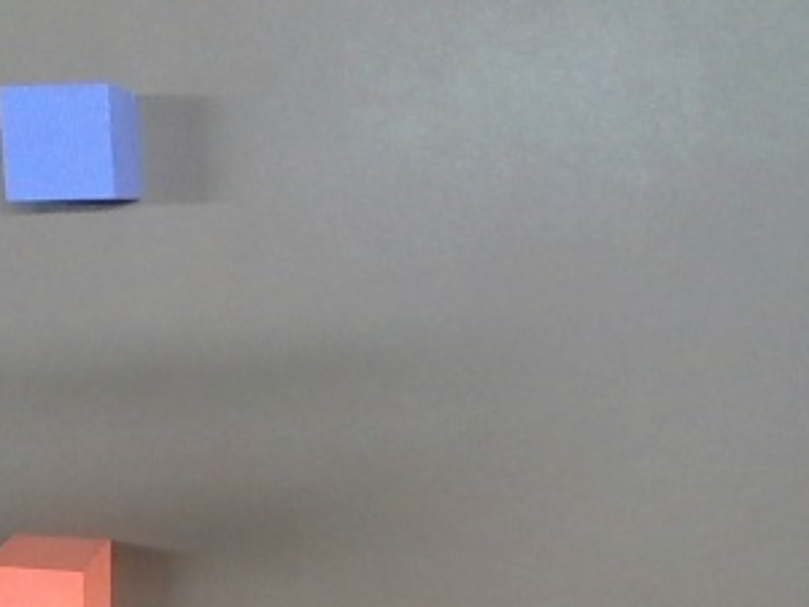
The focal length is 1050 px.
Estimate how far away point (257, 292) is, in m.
0.62
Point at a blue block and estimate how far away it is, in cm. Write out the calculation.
Pixel: (71, 133)
Edge pixels: (70, 84), (70, 200)
Size in the image = 200 - 84 = 116 px
True size: about 6.0 cm
Depth = focal length * true size / size in the image = 1050 * 6.0 / 116 = 54.3 cm
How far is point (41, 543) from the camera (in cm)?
63.9
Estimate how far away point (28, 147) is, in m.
0.55
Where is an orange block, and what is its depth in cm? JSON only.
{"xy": [41, 584], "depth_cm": 59.7}
